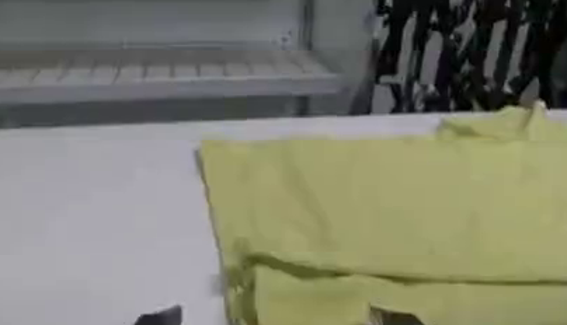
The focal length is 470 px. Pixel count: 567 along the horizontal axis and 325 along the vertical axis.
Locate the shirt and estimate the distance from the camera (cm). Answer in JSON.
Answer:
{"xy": [430, 222], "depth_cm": 34.7}

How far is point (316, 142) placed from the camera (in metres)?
0.470

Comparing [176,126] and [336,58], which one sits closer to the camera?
[176,126]

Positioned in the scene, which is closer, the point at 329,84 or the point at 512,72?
the point at 329,84

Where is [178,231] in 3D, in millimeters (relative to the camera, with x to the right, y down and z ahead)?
(-74, 49, 321)

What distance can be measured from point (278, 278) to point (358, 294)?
0.047 m

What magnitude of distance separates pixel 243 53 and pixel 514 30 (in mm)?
696

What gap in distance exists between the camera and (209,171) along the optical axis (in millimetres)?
403

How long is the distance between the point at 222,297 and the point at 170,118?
1.125m

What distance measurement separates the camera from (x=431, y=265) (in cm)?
29.4

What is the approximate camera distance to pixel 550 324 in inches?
9.77

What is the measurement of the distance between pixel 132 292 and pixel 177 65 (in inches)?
34.46

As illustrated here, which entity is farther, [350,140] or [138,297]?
[350,140]

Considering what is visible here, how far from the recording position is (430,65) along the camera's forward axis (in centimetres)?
112.9

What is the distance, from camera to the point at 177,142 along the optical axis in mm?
471

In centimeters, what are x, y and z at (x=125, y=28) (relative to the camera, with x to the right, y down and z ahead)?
(-42.1, -35.4, 123.3)

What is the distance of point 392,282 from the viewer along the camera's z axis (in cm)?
27.5

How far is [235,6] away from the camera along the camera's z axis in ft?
4.202
